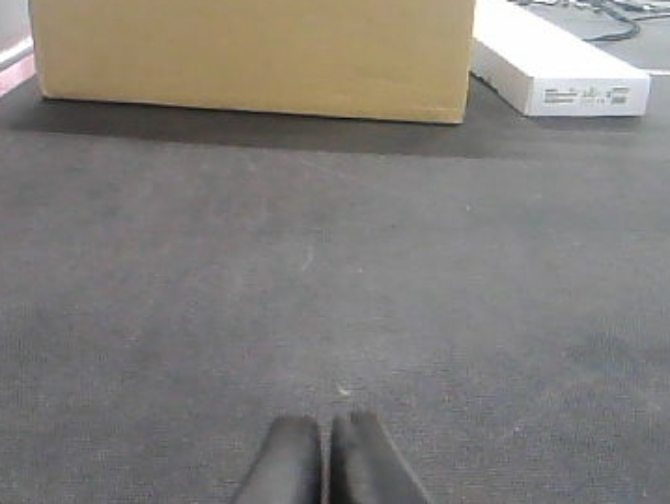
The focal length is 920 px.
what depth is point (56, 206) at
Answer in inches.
Maybe 27.5 inches.
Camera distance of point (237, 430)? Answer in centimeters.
The depth is 43.5 centimeters.
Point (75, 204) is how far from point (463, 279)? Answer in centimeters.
I'd say 30.4 centimeters.
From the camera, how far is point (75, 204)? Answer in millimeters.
It's about 705 millimeters away.
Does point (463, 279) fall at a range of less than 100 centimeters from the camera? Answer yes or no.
yes
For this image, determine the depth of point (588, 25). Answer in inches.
66.3 inches, roughly.
